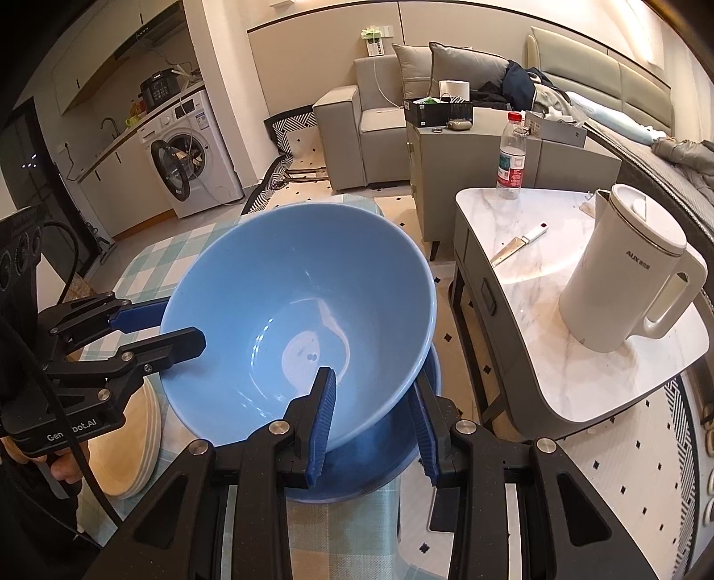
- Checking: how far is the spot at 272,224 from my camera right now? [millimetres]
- Approximately 184 mm.
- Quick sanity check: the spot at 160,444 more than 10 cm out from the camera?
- Yes.
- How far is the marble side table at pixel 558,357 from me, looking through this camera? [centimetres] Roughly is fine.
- Around 33 cm.
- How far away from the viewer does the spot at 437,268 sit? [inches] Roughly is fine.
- Close to 37 in.
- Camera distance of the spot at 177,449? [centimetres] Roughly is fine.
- It's roughly 23 cm from the lens.
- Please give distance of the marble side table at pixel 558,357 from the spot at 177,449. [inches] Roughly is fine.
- I get 21 in.
